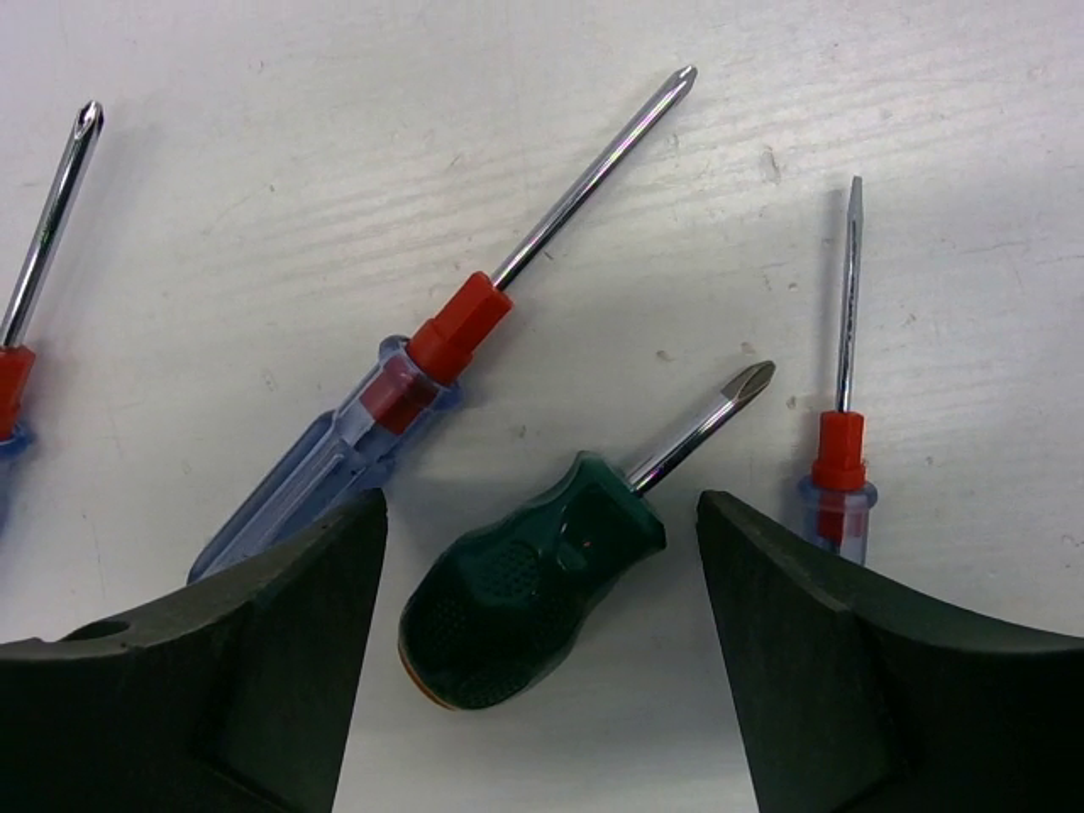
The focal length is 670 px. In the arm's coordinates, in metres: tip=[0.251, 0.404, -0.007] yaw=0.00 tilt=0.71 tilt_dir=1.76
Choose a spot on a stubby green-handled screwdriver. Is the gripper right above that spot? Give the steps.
Stubby green-handled screwdriver: pixel (495, 617)
Spot straight below the gripper: (541, 515)
Gap right in the image ≈ -0.006 m
Gap up in the image ≈ -0.015 m
Image right, in the arm's axes = (cos(yaw), sin(yaw)) = (cos(0.00), sin(0.00)) = (1.000, 0.000)
Image up, in the arm's axes = (-sin(yaw), cos(yaw)) = (0.000, 1.000)
Move = gap right * image right + gap up * image up = -0.006 * (1.000, 0.000) + (-0.015) * (0.000, 1.000) = (-0.006, -0.015) m
Goal = tip + move = (0.251, 0.404) + (-0.006, -0.015) = (0.245, 0.389) m
Length of the move = sqrt((-0.006)^2 + (-0.015)^2) = 0.016 m
Lined up (within 0.02 m)? 0.016 < 0.02, so yes
